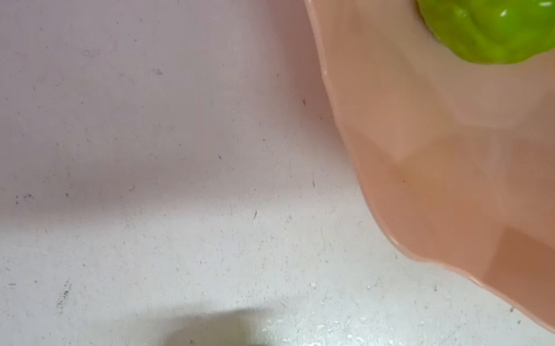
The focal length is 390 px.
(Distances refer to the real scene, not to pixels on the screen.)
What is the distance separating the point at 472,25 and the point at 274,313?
0.150m

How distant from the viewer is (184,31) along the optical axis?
188mm

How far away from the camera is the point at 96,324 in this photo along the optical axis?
0.576 ft

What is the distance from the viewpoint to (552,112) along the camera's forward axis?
224 millimetres

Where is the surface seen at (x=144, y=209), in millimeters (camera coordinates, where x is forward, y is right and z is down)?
(182, -63, 17)

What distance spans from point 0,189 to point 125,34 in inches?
3.33

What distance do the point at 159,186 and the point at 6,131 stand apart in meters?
0.068

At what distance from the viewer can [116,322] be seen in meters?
0.177

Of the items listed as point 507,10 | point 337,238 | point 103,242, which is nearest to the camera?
point 507,10

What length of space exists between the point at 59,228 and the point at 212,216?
7.0 cm

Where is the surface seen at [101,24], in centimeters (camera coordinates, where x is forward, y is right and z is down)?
(18.1, -7.8, -6.0)

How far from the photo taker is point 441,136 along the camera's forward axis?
0.672 ft

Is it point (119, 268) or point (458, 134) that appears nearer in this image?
point (119, 268)

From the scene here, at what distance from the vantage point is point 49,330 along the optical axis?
17.1 centimetres

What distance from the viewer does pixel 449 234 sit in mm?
169

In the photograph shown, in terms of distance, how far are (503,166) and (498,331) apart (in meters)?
0.093

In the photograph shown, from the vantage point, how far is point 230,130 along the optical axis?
0.192m

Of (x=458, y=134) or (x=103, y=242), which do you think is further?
(x=458, y=134)

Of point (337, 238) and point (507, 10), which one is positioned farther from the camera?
point (337, 238)

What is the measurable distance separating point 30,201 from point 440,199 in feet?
0.612

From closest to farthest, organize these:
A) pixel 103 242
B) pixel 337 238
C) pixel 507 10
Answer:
pixel 507 10 → pixel 103 242 → pixel 337 238

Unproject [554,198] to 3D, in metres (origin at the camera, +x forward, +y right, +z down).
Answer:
(0.205, 0.144, 0.014)

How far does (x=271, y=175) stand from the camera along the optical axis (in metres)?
0.196
